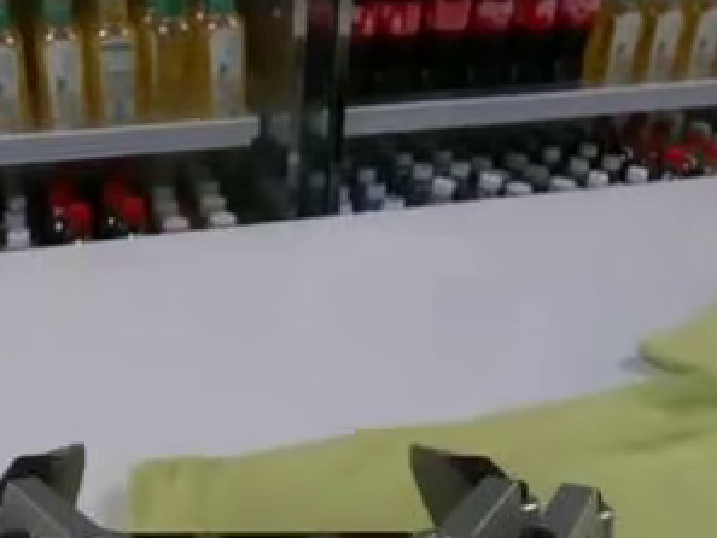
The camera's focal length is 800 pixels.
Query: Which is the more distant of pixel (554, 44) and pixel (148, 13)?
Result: Pixel (554, 44)
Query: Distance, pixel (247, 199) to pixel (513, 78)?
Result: Roughly 0.432 m
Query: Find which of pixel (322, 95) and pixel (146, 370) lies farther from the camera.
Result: Pixel (322, 95)
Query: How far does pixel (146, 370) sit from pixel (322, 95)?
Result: Roughly 0.658 m
